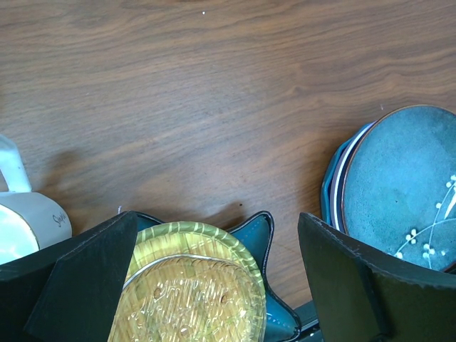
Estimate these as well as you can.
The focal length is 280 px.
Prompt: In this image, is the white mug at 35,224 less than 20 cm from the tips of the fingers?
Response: Yes

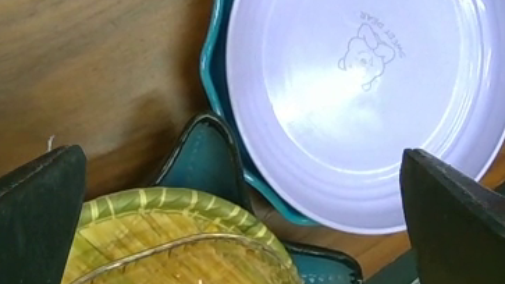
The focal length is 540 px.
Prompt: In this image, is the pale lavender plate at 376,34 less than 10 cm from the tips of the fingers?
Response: No

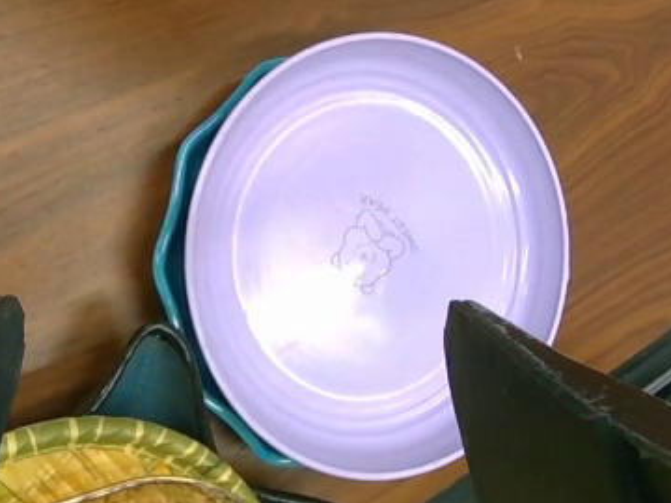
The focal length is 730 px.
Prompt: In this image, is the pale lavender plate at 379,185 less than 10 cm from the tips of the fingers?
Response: No

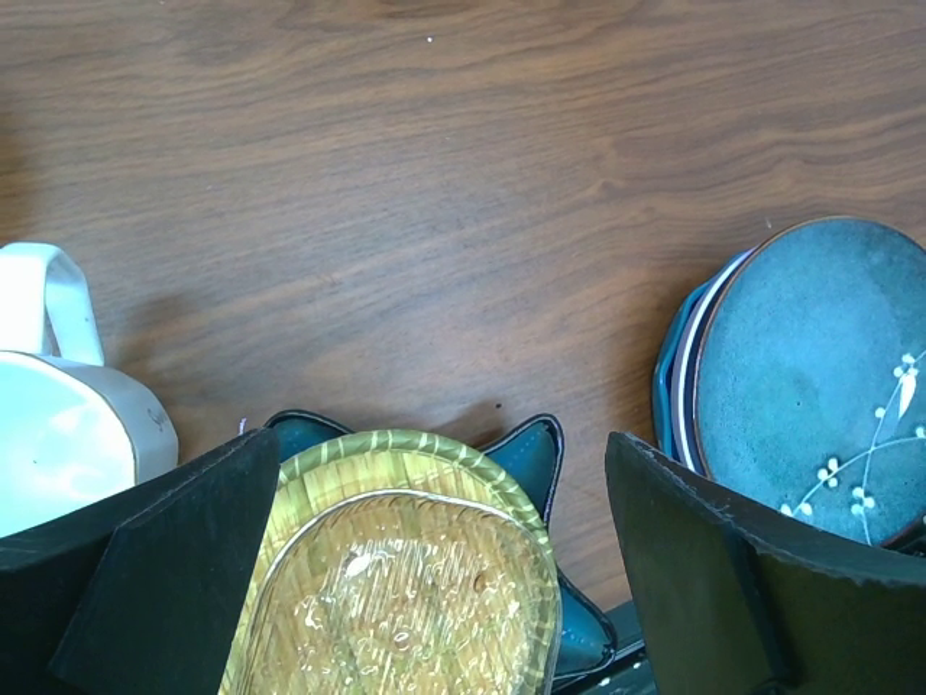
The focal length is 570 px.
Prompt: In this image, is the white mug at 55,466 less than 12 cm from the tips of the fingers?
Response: No

